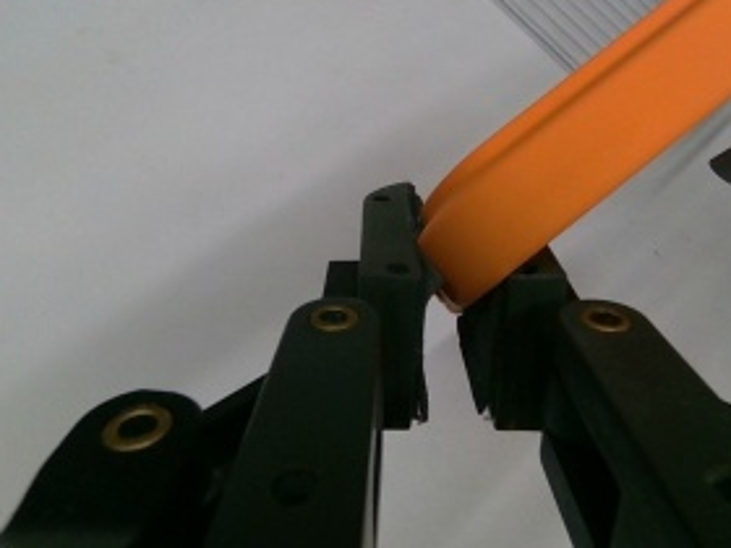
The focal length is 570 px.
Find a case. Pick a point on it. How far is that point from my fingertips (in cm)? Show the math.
Where the fingertips would meet: pixel (452, 245), depth ≈ 11.2 cm
Case: pixel (633, 105), depth ≈ 8.7 cm
Forward = object depth − fingertip depth = 8.7 − 11.2 = -2.5 cm
Right of the fingertips ≈ 2.6 cm
Down from the fingertips ≈ -2.2 cm
Distance = √(forward² + right² + down²) = √((-2.5)² + 2.6² + (-2.2)²) = 4.2 cm
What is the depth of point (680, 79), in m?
0.09
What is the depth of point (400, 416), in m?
0.08
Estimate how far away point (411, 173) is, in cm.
26.9
